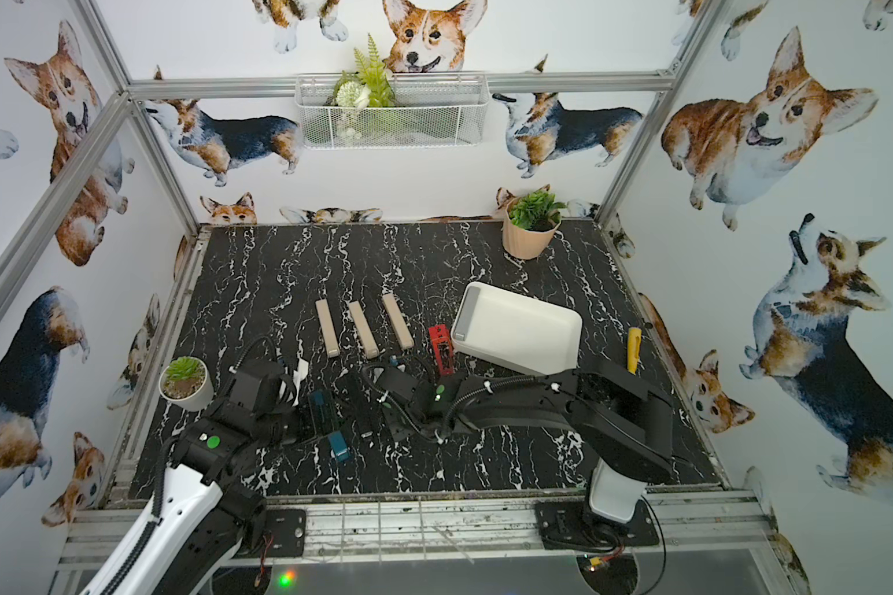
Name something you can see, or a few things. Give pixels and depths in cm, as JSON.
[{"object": "beige plier", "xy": [330, 333], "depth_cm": 98.3}, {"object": "teal plier", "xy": [340, 449], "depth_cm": 82.4}, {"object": "black plier", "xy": [365, 421], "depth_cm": 88.0}, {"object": "small white potted succulent", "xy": [186, 383], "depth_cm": 84.8}]
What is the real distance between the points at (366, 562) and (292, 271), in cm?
66.8
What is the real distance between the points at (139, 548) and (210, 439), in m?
0.123
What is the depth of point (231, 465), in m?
0.532
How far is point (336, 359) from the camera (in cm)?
96.9
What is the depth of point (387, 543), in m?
0.742
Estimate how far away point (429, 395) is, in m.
0.688
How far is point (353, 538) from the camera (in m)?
0.752
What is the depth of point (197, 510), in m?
0.495
